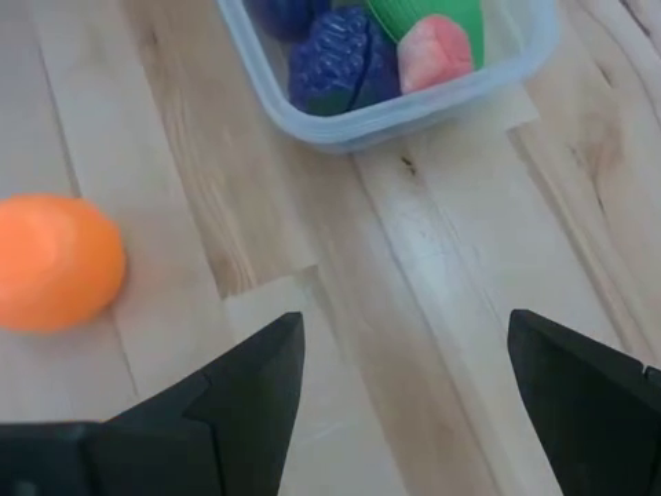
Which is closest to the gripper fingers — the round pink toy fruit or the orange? The round pink toy fruit.
